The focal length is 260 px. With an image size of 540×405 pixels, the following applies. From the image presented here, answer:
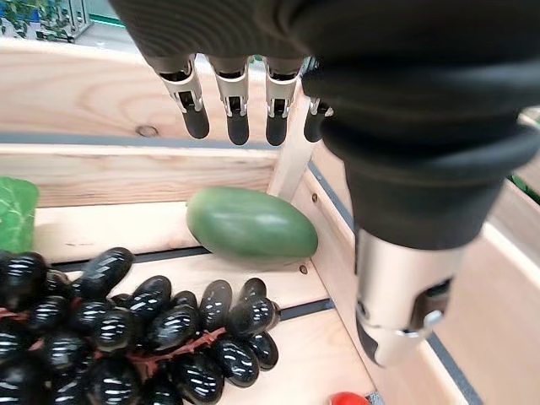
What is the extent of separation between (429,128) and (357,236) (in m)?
0.036

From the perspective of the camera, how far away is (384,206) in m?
0.062

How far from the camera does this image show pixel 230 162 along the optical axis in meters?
0.270

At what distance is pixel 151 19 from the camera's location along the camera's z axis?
6.5 centimetres

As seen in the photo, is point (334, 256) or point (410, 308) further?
point (334, 256)

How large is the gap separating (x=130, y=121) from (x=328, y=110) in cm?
18.5

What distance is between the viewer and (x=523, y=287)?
0.472 feet

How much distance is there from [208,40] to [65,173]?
226 mm

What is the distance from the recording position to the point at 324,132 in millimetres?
67

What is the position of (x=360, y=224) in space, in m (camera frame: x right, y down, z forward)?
(0.023, 0.002, 0.072)

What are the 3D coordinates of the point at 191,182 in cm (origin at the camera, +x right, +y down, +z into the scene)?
(-8.6, -3.6, 27.2)

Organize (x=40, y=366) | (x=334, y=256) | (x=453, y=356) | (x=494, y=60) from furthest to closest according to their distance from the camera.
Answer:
(x=334, y=256) > (x=453, y=356) > (x=40, y=366) > (x=494, y=60)

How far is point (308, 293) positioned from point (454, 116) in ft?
0.757

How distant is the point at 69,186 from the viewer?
0.235 metres

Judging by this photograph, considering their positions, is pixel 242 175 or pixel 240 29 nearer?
pixel 240 29

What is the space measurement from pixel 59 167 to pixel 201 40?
0.220m

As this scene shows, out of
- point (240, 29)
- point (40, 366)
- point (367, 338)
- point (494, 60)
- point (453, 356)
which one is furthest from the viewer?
point (453, 356)

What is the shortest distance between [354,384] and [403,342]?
161 mm

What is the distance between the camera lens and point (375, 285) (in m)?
0.076

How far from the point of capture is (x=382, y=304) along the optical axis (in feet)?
0.254

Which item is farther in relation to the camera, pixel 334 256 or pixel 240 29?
pixel 334 256

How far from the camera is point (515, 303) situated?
14.7 centimetres

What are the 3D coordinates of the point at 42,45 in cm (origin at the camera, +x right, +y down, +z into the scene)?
(-16.5, -12.1, 18.4)
